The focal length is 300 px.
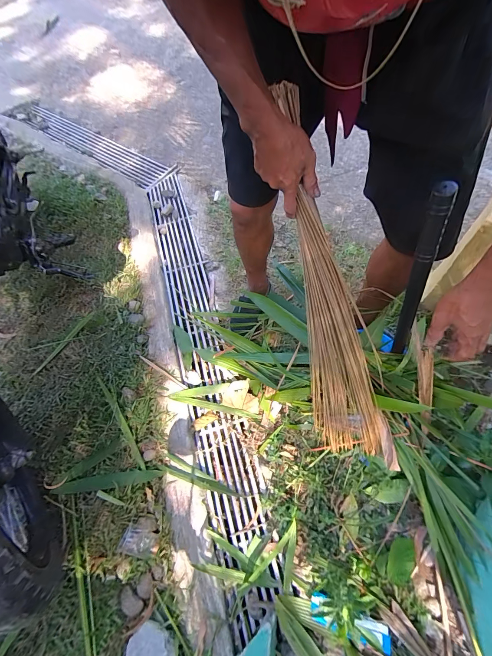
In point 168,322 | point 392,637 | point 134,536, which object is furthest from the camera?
point 168,322

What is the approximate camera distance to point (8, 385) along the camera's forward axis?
0.95 meters

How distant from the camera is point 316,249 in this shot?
57.0cm

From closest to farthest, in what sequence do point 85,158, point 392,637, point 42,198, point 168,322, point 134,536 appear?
point 392,637 → point 134,536 → point 168,322 → point 42,198 → point 85,158

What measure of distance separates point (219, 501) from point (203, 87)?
211.2 centimetres

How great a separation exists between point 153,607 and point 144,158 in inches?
71.78

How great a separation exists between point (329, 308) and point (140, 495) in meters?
0.71

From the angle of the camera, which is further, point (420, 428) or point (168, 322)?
point (168, 322)

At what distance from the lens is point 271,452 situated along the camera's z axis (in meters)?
0.85

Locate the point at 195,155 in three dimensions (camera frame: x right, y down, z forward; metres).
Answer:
(-0.258, -0.885, 1.557)

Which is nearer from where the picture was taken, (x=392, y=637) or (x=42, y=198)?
(x=392, y=637)

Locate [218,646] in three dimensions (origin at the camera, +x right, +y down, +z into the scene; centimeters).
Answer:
(-6.1, 69.4, 66.0)

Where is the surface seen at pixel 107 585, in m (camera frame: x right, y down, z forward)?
(-0.333, 0.619, 0.728)

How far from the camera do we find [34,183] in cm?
144.7

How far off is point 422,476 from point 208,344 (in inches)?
27.70

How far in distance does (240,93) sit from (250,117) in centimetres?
2.9

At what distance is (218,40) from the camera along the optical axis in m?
0.37

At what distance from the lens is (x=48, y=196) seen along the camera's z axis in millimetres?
1426

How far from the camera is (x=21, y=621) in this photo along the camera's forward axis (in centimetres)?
49.0

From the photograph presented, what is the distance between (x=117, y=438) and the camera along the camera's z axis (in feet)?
2.92

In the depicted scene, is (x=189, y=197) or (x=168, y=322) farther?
(x=189, y=197)

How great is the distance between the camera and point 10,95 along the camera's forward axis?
192.9cm

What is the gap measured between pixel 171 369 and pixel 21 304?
661 millimetres
